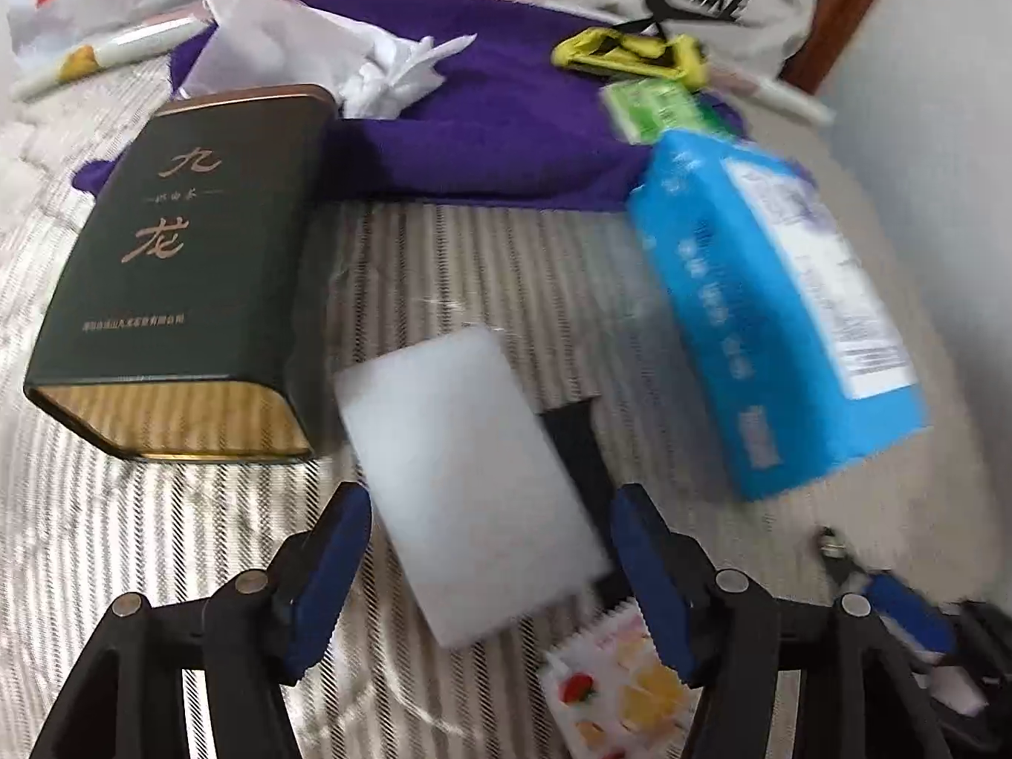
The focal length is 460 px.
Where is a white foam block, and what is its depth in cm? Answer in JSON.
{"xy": [469, 480], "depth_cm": 11.5}
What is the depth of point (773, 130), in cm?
34.8
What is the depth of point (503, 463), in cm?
11.7
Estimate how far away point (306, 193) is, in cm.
11.4
